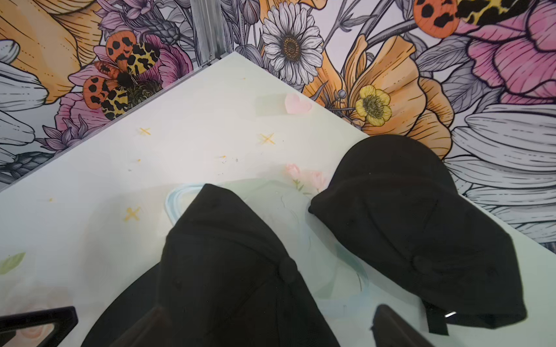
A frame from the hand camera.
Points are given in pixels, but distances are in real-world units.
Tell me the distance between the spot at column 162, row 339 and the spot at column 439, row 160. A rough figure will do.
36 cm
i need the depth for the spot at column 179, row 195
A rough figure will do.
30 cm
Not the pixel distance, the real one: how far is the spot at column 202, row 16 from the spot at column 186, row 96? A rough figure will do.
14 cm
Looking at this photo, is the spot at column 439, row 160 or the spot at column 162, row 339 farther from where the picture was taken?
the spot at column 439, row 160
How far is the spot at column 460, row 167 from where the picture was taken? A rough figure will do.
31 cm
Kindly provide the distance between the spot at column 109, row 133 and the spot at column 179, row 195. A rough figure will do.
17 cm
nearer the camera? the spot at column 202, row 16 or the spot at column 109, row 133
the spot at column 109, row 133
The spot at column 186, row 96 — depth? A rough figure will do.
40 cm
